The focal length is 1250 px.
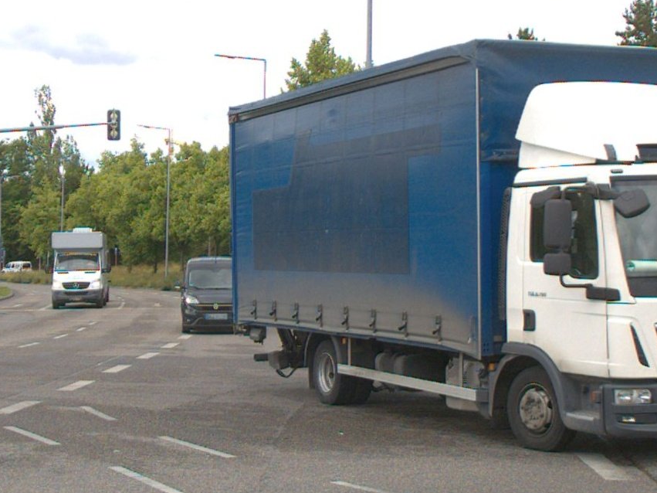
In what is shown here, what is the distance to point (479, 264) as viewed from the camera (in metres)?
12.3

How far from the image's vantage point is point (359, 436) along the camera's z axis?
1218 centimetres

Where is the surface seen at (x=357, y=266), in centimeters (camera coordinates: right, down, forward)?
(33, 22, 1414)

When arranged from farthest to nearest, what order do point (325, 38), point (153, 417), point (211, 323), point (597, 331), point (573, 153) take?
point (325, 38) → point (211, 323) → point (153, 417) → point (573, 153) → point (597, 331)

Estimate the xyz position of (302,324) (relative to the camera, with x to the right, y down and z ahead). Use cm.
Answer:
(-33, 93, 1554)

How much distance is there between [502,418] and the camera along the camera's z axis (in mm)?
11837

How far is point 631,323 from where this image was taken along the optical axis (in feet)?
35.5

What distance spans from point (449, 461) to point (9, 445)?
158 inches

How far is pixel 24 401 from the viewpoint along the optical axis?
15493 millimetres

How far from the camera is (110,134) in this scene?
41.5m

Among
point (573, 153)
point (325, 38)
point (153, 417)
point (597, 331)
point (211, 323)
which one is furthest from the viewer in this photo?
point (325, 38)

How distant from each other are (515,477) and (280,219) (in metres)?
6.88

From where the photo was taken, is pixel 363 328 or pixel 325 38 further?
pixel 325 38

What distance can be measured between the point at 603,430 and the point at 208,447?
11.4 ft

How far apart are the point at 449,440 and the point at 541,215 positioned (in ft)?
7.85

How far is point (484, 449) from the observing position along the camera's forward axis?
37.8ft

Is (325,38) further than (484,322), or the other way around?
(325,38)

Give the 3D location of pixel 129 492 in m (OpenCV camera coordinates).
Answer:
(-1.44, 1.70, 8.93)

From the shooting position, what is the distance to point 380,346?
50.4ft

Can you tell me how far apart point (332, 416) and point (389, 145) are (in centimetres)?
297

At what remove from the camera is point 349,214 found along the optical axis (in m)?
14.2

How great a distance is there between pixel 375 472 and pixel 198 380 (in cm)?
910

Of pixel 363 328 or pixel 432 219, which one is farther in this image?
pixel 363 328
